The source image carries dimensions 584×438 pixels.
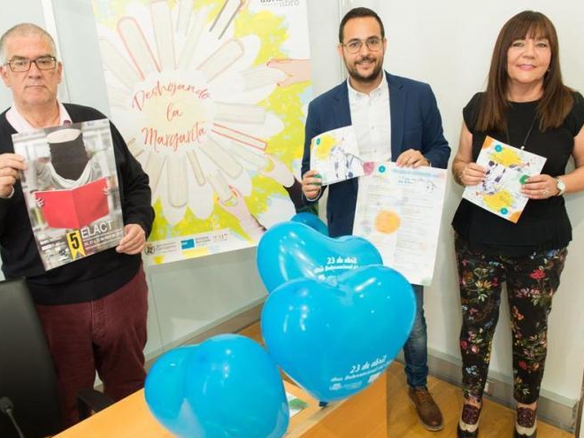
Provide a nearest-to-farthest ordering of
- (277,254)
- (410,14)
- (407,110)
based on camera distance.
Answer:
1. (277,254)
2. (407,110)
3. (410,14)

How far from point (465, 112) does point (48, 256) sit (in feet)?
5.10

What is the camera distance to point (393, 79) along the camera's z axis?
1.87 meters

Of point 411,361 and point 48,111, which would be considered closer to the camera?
point 48,111

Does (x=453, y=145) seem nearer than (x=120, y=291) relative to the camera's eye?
No

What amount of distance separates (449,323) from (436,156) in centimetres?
99

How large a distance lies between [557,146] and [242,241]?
129 centimetres

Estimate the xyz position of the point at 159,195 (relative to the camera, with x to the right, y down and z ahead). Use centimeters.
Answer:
(-57, -10, 203)

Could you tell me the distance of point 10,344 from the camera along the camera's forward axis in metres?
1.38

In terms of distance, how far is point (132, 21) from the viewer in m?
1.82

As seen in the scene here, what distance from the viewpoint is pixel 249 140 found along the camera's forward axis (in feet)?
6.91

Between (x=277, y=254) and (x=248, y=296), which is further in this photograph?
(x=248, y=296)

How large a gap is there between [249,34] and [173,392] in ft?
5.30

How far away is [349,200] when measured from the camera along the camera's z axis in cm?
194

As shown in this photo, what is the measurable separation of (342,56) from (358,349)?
1347mm

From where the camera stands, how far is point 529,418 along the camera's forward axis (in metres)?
1.98

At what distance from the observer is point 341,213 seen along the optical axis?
1.97 metres

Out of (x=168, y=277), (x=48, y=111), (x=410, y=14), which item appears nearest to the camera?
(x=48, y=111)

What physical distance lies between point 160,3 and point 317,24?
3.61 ft

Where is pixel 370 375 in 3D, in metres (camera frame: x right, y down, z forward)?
(0.13, 0.27, 0.84)

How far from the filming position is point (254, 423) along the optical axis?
782 mm

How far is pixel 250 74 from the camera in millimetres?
2047

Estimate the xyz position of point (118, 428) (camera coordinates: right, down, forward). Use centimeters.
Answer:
(-43, 52, 116)
